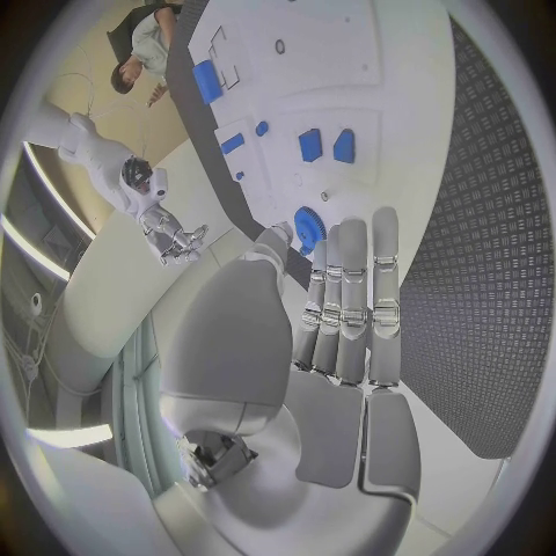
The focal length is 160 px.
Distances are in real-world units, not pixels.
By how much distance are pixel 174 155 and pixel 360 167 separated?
1647mm

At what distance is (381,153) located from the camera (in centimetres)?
8.9

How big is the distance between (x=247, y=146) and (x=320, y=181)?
14.1 centimetres

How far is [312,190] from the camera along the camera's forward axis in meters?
0.188

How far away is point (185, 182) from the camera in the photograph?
1.248 m

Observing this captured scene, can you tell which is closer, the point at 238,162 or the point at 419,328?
the point at 419,328

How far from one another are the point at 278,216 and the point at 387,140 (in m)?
0.249

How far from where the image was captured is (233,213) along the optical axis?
0.619 m

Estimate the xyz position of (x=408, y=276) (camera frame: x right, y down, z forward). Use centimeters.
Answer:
(14.1, -0.4, 13.9)

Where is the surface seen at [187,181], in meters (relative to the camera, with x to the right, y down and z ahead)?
(-0.901, -0.778, 1.254)

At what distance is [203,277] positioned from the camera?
1.326m

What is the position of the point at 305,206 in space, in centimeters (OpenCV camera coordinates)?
(3.7, -8.7, 21.8)

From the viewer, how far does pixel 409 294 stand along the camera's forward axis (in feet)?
0.488

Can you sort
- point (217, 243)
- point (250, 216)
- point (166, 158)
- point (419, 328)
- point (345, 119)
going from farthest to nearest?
point (217, 243) → point (166, 158) → point (250, 216) → point (419, 328) → point (345, 119)

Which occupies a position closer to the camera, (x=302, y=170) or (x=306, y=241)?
(x=302, y=170)

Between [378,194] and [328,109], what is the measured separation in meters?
0.072

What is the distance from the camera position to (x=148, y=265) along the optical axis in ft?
4.054

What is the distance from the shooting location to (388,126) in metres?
0.072

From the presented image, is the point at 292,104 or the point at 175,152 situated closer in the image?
the point at 292,104

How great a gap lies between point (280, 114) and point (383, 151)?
117 mm

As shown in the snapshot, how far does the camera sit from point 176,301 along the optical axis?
1.271 metres

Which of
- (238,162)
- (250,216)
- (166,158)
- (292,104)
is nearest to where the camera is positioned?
(292,104)

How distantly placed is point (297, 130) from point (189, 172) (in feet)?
5.187
